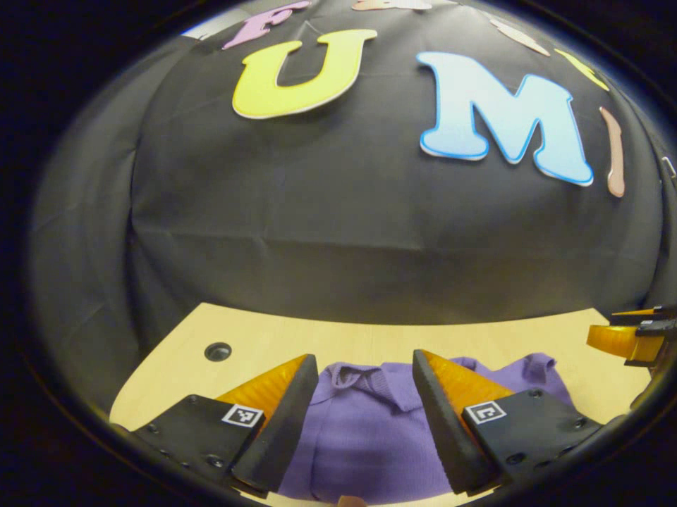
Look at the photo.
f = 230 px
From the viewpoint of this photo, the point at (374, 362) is 0.35 m away.
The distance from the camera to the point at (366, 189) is 0.39 m.
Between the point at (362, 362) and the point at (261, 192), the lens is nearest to the point at (362, 362).
